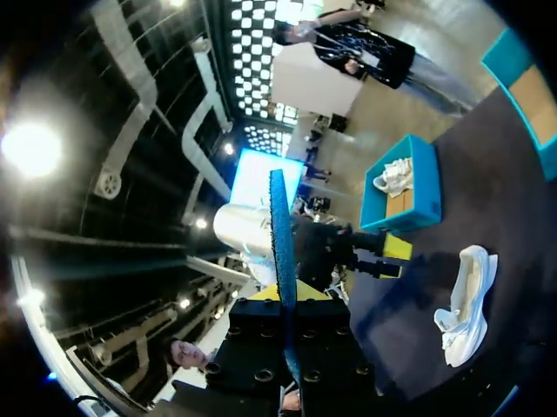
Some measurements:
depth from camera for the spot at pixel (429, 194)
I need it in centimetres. approximately 45.4 cm
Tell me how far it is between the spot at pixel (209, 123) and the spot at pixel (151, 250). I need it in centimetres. approximately 487.0 cm
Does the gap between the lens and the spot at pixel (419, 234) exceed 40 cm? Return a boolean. true
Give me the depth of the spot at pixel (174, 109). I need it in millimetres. approximately 3945 mm
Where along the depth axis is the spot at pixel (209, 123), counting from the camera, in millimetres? approximately 5765 mm
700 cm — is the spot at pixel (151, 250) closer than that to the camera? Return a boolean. true
